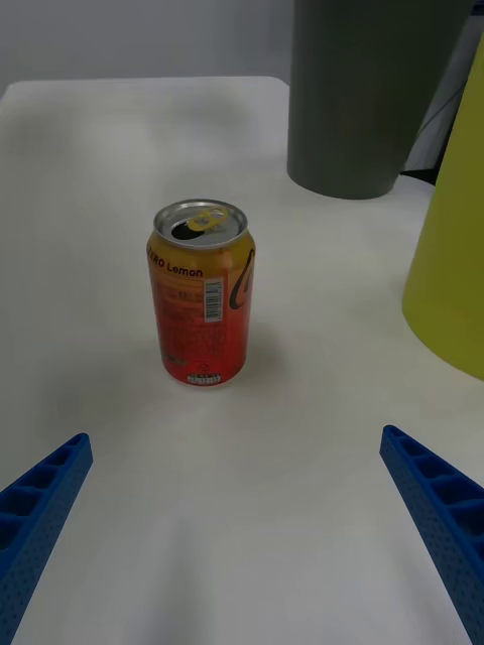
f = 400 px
From where the picture was taken, the gray bin is about 43.4 cm away.
From where the picture was taken, the can is about 22.7 cm away.
The real-world width of the can is close to 6.1 cm.
The 3D distance between the gray bin at pixel (368, 96) and the can at pixel (202, 293) comes to 35.4 cm.
In real life, the can is about 12.7 cm long.
